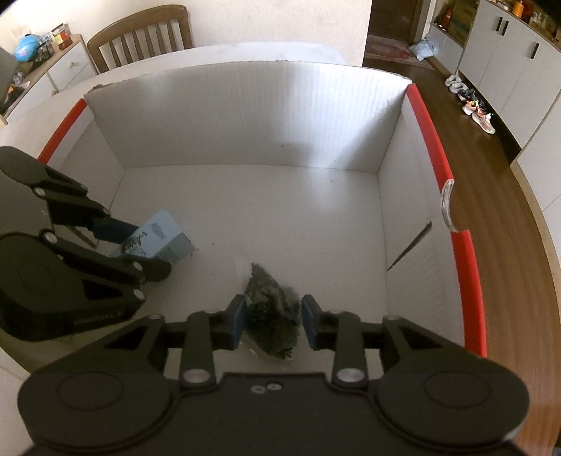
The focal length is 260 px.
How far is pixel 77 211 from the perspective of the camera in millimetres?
116

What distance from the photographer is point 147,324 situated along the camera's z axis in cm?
7.8

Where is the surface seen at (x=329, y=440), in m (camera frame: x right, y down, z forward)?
(0.010, 0.037, 0.037)

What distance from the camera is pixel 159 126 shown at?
18.1cm

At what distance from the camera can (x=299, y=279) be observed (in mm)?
175

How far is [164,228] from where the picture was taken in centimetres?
16.4

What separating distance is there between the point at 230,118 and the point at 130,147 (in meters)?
0.100

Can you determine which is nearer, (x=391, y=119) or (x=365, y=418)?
(x=365, y=418)

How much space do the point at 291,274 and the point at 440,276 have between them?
0.099 m

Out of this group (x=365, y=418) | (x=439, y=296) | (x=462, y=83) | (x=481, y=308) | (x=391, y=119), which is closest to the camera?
(x=365, y=418)

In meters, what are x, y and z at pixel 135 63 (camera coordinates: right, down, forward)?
(-0.255, -0.323, 0.345)

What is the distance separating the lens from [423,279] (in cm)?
11.7

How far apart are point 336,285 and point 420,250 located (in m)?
0.065

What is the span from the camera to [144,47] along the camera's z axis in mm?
705

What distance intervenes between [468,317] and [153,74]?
22.1 centimetres

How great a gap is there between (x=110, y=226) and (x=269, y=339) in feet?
0.387

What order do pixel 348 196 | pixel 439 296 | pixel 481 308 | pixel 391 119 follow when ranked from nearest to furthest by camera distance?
pixel 481 308, pixel 439 296, pixel 391 119, pixel 348 196

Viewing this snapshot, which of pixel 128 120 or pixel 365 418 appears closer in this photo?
pixel 365 418

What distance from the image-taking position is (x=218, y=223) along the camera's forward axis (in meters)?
0.194

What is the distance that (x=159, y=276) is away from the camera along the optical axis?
0.151 meters

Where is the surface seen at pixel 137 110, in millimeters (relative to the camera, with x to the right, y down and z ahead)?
(-106, -101, 164)

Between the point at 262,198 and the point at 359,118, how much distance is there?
9.6cm
